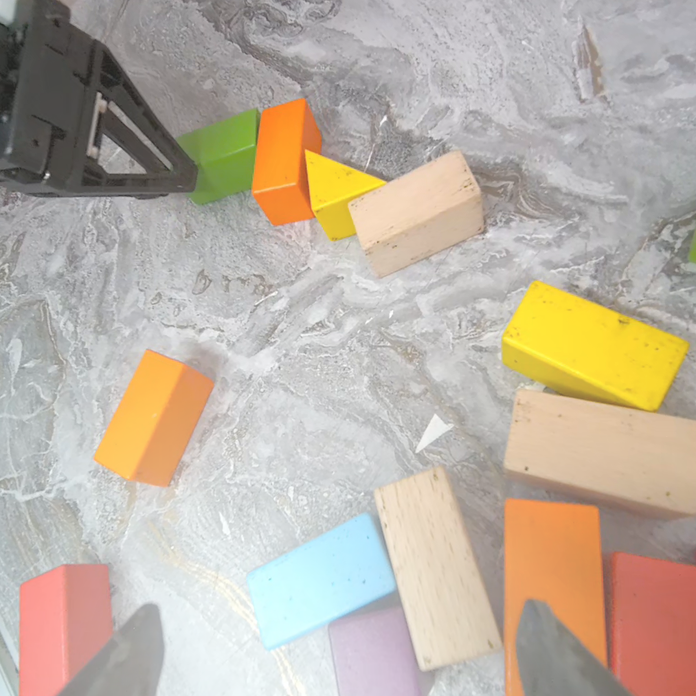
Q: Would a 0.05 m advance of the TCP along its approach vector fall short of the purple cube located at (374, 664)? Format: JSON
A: {"estimate": false}
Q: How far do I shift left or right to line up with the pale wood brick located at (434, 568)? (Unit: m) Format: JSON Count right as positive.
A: {"right_m": 0.032}
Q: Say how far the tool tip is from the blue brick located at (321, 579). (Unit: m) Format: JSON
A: {"estimate_m": 0.087}
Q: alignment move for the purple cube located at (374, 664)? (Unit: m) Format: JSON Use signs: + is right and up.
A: {"right_m": 0.010, "up_m": -0.073}
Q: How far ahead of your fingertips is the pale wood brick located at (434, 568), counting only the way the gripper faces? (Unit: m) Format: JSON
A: {"estimate_m": 0.056}
